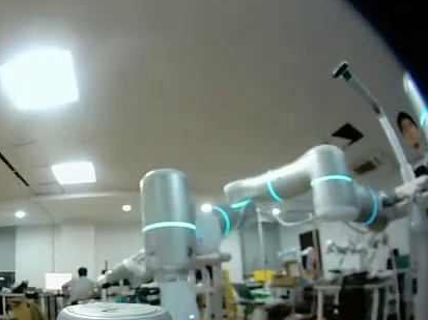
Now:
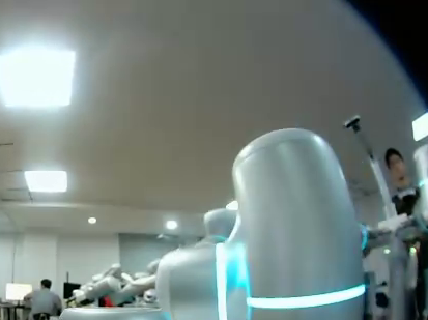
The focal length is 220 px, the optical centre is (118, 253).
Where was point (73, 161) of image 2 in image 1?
[94, 152]
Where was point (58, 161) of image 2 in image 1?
[81, 153]
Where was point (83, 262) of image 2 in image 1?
[121, 249]
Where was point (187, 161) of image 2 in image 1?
[208, 140]
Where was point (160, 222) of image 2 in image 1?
[194, 205]
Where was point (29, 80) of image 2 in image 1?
[34, 83]
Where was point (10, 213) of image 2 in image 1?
[45, 207]
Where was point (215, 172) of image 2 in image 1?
[239, 150]
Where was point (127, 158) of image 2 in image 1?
[149, 144]
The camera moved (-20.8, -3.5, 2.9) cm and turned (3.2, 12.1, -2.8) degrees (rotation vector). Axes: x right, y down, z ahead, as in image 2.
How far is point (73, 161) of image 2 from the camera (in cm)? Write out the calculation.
Same point in image 1: (94, 152)
Lens distortion: too large to triangulate
Depth ≈ 256.2 cm
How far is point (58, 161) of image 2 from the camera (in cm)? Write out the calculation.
Same point in image 1: (81, 153)
Lens distortion: too large to triangulate
Depth ≈ 252.1 cm
